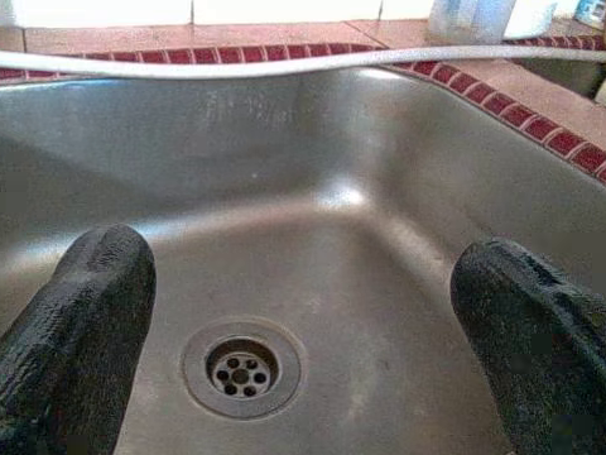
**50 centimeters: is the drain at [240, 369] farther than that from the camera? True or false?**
false

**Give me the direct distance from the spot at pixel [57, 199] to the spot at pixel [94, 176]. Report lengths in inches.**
1.2 inches

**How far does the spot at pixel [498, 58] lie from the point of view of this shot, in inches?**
17.1 inches

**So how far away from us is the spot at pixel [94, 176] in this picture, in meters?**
0.363 meters

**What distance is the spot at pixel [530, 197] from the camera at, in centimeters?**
34.4 centimeters

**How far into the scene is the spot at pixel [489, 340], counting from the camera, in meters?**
0.091 meters

